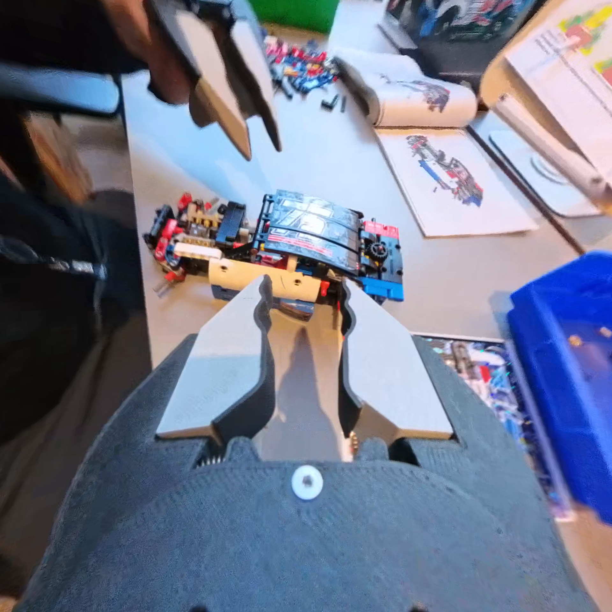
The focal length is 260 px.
Camera distance of the point at (435, 396)? [centimetres] Answer: 7.1 cm.
which one is more distant the point at (531, 183) or the point at (280, 320) Answer: The point at (531, 183).
At what distance from the camera does the point at (267, 168) appear? [centimetres] Answer: 35.1 cm.
The point at (14, 302) — depth? [centimetres] Answer: 21.4 cm.
What is the depth value of the point at (367, 109)? [centimetres] Answer: 46.6 cm.
The point at (167, 374): more than 10 cm from the lens or not? Answer: No.
Give an estimate of the distance between the point at (435, 396) and the point at (14, 302). [centimetres] Answer: 31.4 cm.
